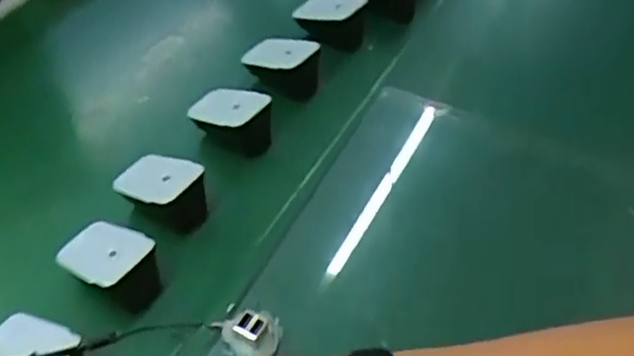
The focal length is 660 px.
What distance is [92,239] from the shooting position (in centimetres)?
45.4

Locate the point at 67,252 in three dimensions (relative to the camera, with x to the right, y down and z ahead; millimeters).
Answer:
(-171, 51, 456)

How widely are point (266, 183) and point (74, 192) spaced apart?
11.68 inches

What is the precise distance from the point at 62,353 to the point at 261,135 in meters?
0.23

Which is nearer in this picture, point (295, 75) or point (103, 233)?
point (103, 233)

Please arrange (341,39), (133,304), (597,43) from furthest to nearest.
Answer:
(597,43) > (341,39) > (133,304)

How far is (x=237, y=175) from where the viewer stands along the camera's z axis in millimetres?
561

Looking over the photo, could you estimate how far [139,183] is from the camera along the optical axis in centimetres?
50.4

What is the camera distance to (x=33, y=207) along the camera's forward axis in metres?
0.76

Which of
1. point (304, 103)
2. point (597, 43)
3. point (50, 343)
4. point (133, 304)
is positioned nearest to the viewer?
point (50, 343)

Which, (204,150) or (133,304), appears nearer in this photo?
(133,304)

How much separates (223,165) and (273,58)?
0.351 feet

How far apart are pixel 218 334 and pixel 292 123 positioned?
0.936 ft

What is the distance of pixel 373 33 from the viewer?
0.75 m

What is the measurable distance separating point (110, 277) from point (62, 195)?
1.183ft

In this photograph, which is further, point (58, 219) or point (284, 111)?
point (58, 219)

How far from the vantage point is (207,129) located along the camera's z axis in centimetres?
55.0

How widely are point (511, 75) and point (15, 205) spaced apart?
1.857ft

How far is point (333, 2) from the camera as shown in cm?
64.8

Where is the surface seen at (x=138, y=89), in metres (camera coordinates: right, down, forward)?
(-0.178, -0.089, 0.662)

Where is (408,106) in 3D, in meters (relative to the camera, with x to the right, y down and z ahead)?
(0.085, -0.066, 0.616)

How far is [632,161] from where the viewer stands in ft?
3.12

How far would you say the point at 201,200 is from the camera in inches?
20.12
